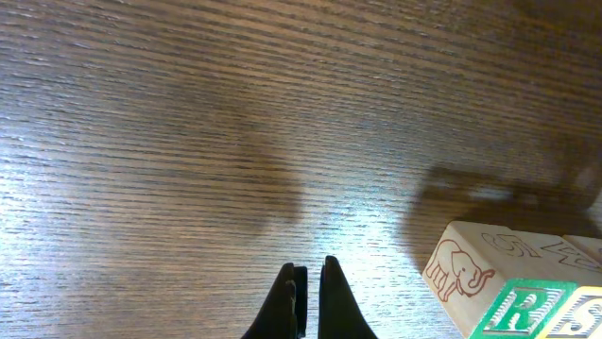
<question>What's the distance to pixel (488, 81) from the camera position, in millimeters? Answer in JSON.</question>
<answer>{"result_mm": 97}</answer>
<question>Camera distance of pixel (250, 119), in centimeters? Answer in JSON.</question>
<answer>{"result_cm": 8.9}</answer>
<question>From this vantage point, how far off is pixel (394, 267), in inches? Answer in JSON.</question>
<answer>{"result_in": 5.0}</answer>
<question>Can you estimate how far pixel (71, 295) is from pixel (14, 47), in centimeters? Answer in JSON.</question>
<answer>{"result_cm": 7.9}</answer>
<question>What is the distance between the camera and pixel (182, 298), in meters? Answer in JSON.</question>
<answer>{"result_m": 0.113}</answer>
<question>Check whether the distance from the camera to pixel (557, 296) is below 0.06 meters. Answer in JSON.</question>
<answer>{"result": false}</answer>
